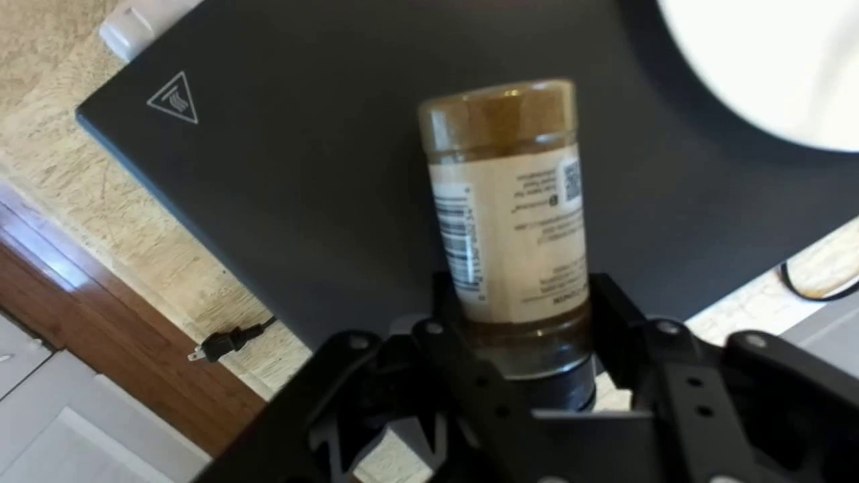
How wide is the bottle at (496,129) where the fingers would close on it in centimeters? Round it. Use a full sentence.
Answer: To fit around the bottle at (496,129), the fingers should spread 4 cm.
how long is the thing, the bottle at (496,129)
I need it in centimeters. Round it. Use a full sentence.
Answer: At its longest, the bottle at (496,129) measures roughly 8 cm.
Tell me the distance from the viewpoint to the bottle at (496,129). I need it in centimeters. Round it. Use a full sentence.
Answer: From the look of it, the bottle at (496,129) is 12 cm from the camera.
